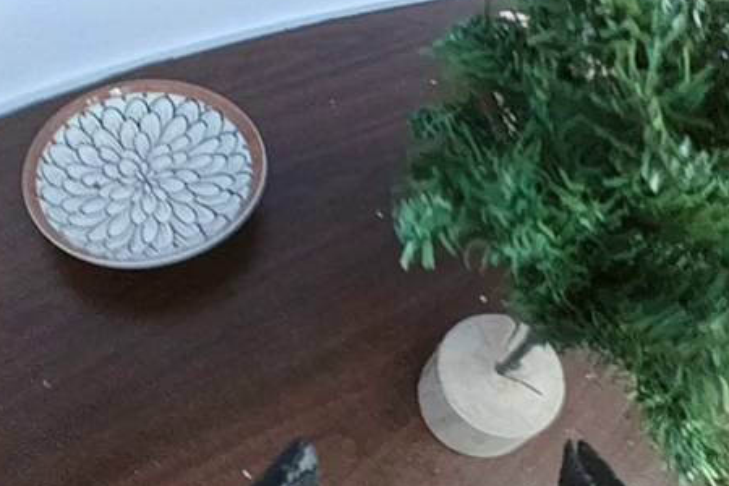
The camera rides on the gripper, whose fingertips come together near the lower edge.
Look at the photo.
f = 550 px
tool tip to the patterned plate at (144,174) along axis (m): 0.32
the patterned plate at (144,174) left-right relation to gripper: left
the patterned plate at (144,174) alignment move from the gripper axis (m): 0.25 to the left, then 0.08 down
